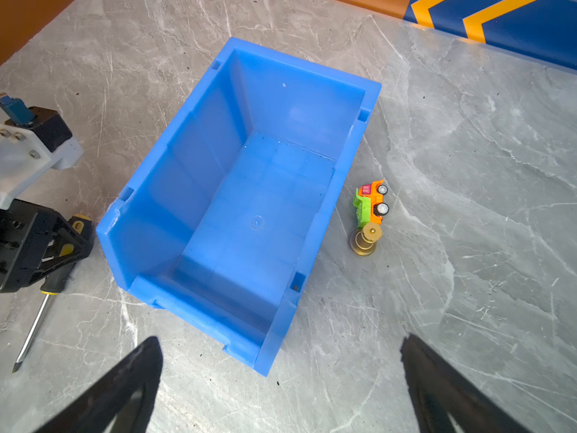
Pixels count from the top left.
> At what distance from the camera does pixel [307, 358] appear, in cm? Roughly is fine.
It's 24 cm away.
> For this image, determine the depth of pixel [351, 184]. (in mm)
302 mm.
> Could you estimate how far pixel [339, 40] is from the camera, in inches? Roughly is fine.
I'd estimate 15 in.
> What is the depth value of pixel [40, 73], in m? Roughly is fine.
It's roughly 0.38 m from the lens.
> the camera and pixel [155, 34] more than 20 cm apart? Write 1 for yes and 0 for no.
1
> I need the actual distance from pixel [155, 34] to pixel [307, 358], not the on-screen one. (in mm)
Best guess: 514 mm.
